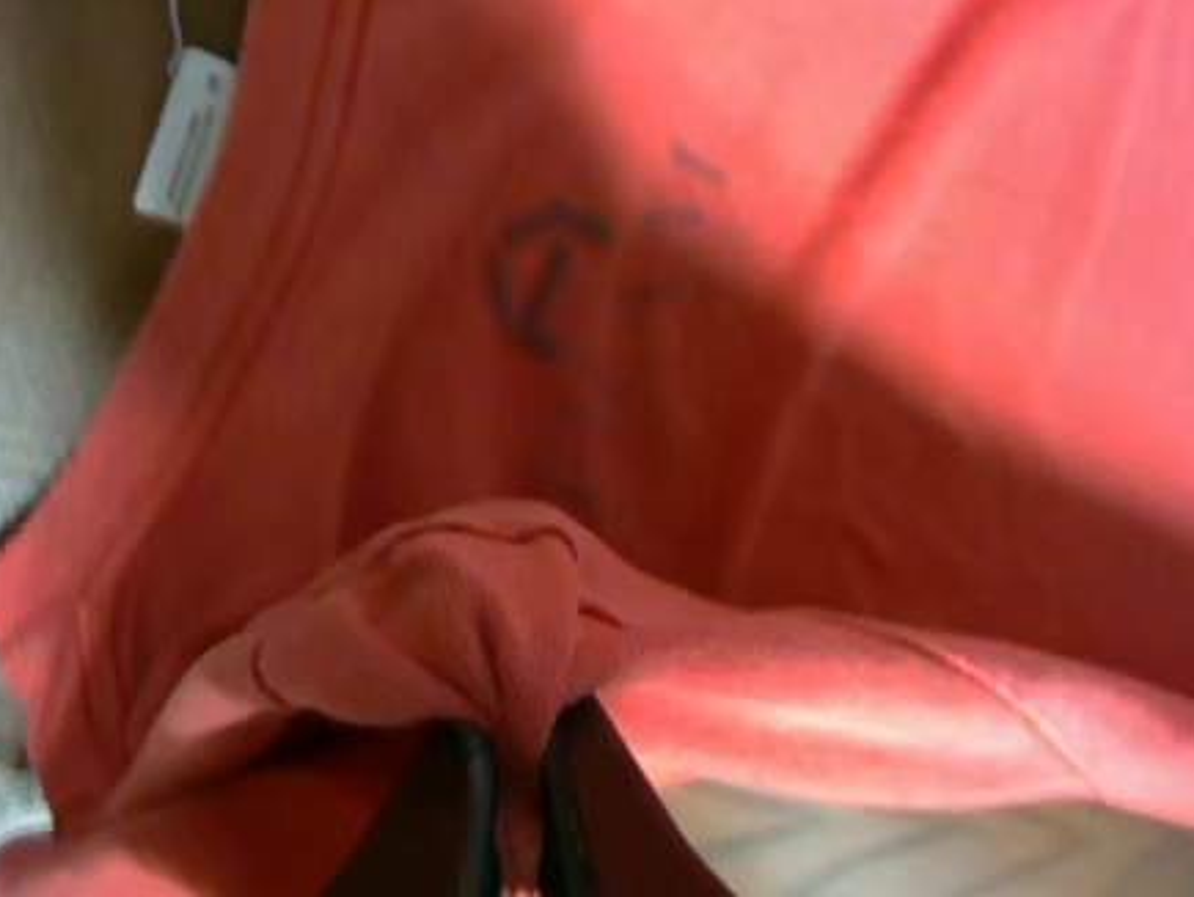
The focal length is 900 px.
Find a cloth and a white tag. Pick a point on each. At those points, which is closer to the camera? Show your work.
Cloth: pixel (801, 238), depth: about 24.7 cm
White tag: pixel (202, 86), depth: about 17.2 cm
Depths: 17.2 < 24.7
Closer to the camera: white tag
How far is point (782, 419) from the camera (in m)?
0.255
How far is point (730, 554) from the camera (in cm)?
25.3
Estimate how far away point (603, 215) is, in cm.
22.3
